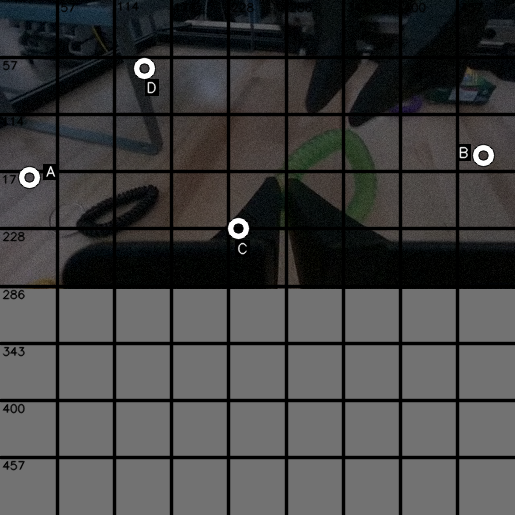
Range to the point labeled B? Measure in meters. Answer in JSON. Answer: {"value_m": 0.255}
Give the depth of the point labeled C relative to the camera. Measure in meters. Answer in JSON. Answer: {"value_m": 0.065}
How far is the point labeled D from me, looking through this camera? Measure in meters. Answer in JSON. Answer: {"value_m": 0.448}
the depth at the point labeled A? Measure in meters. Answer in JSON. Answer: {"value_m": 0.247}
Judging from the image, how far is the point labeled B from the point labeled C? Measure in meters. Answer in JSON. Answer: {"value_m": 0.296}
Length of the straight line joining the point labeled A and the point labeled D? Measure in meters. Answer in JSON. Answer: {"value_m": 0.260}
